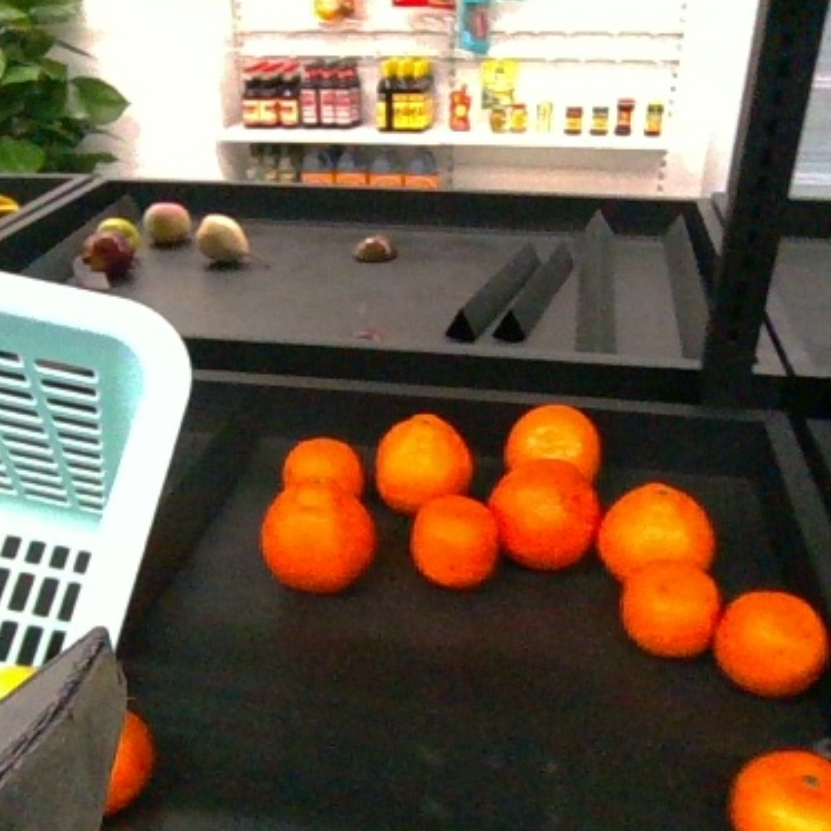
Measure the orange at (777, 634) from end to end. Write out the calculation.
Physical span ≈ 7.9 cm
Endpoints: (749, 691), (796, 597)
Span in the image = √((796 − 749)² + (691 − 597)²) = 105 px
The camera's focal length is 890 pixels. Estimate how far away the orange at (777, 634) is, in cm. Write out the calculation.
Distance from the camera = focal length × physical span / span in the image = 890 × 7.9 / 105 = 67.0 cm
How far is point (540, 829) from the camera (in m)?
0.58
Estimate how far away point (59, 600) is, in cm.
48.6
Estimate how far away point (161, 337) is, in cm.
34.7
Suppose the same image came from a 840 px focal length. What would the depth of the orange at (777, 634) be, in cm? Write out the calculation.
Distance from the camera = focal length × physical span / span in the image = 840 × 7.9 / 105 = 63.2 cm
